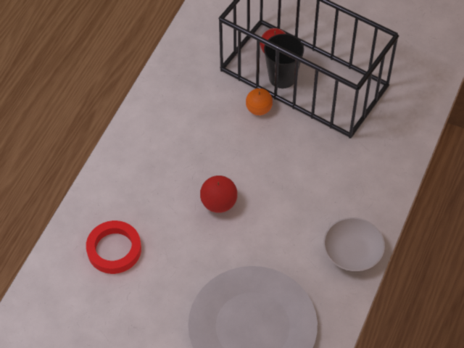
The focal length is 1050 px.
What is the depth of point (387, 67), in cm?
242.8
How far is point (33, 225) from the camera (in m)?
3.155
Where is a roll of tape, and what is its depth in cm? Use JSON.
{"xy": [121, 262], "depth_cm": 213.5}
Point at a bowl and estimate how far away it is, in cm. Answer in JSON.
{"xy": [354, 244], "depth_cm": 217.6}
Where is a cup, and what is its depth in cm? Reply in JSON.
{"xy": [285, 61], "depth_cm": 241.2}
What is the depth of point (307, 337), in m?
2.056
